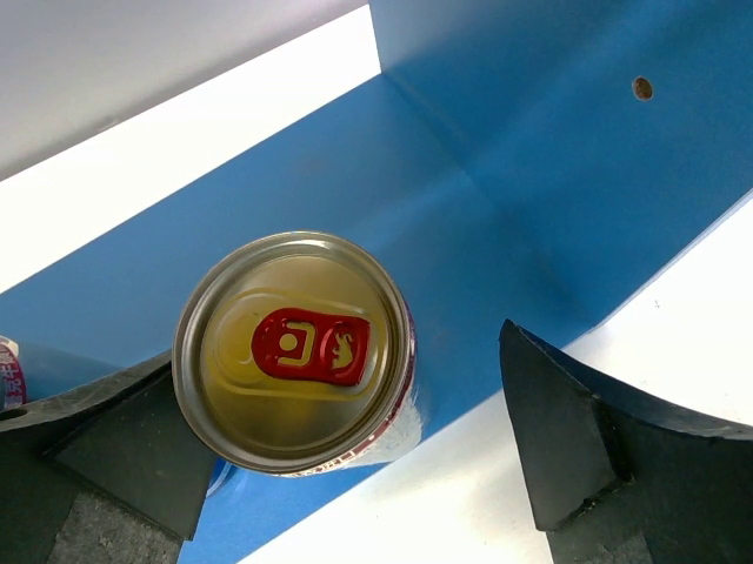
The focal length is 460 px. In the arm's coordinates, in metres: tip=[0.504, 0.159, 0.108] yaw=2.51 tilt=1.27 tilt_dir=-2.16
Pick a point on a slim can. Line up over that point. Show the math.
Slim can: pixel (294, 351)
Where the gripper would land: (369, 337)
Gap right in the picture ≈ -0.004 m
Gap up in the picture ≈ -0.018 m
Picture right, in the arm's axes = (cos(yaw), sin(yaw)) = (cos(2.51), sin(2.51)) = (-0.807, 0.590)
Picture up, in the arm's axes = (-sin(yaw), cos(yaw)) = (-0.590, -0.807)
Move = gap right · picture right + gap up · picture up = -0.004 · (-0.807, 0.590) + (-0.018) · (-0.590, -0.807) = (0.014, 0.012) m
New position = tip + move = (0.504, 0.159) + (0.014, 0.012) = (0.518, 0.171) m
Length of the move = √(0.014² + 0.012²) = 0.018 m
Lined up already (within 0.02 m)? 0.018 < 0.02, so yes
